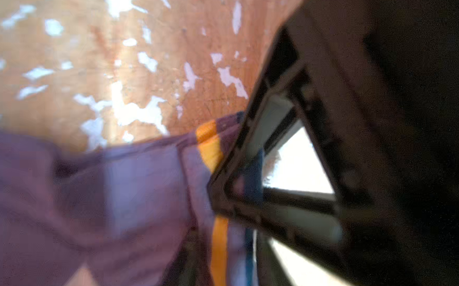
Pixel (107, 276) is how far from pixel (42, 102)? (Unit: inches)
approx. 3.7 in
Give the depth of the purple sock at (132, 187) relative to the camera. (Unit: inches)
approx. 3.8 in
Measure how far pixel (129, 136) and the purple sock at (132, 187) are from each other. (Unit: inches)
approx. 1.0 in
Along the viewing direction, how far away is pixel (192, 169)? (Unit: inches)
approx. 3.9 in
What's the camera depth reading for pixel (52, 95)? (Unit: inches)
approx. 3.3 in
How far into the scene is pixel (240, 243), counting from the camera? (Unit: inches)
approx. 3.6 in
